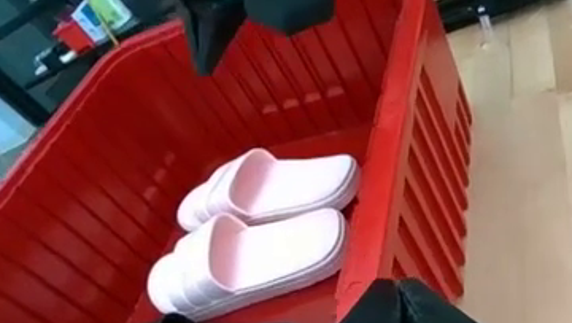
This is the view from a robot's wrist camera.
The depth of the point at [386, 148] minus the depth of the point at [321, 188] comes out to -29cm.
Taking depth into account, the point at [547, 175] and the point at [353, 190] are 20cm apart.
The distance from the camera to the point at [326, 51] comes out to 62cm.
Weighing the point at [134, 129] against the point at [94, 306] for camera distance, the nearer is the point at [94, 306].
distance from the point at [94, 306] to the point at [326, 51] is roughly 39cm
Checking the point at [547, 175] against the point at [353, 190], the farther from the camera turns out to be the point at [353, 190].
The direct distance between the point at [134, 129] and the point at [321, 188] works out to 26cm.
